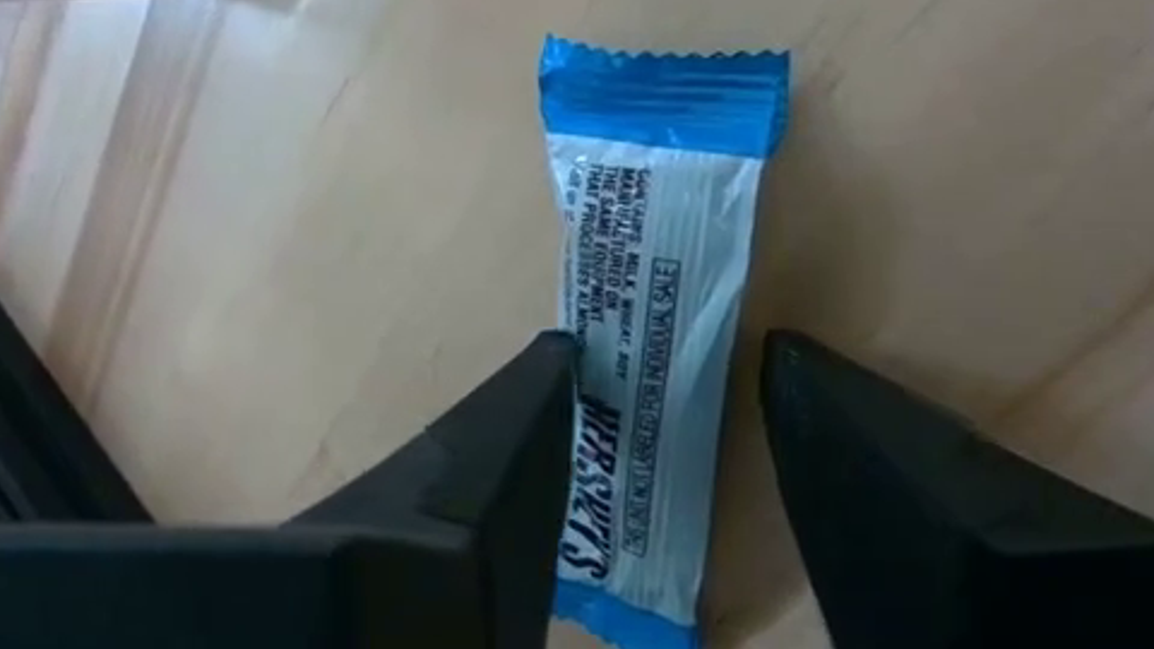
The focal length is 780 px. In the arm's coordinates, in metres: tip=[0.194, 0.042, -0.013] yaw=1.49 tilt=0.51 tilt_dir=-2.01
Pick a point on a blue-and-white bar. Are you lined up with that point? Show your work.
Blue-and-white bar: pixel (652, 292)
Where the gripper would land: (675, 363)
Offset right in the image ≈ 0.002 m
Offset up in the image ≈ 0.014 m
Image right, in the arm's axes = (cos(yaw), sin(yaw)) = (cos(1.49), sin(1.49)) = (0.081, 0.997)
Image up, in the arm's axes = (-sin(yaw), cos(yaw)) = (-0.997, 0.081)
Move = offset right · image right + offset up · image up = 0.002 · (0.081, 0.997) + 0.014 · (-0.997, 0.081) = (-0.014, 0.003) m
Goal = tip + move = (0.194, 0.042) + (-0.014, 0.003) = (0.180, 0.045) m
Distance to move = √((-0.014)² + 0.003²) = 0.014 m
Lined up (within 0.02 m)? 0.014 < 0.02, so yes
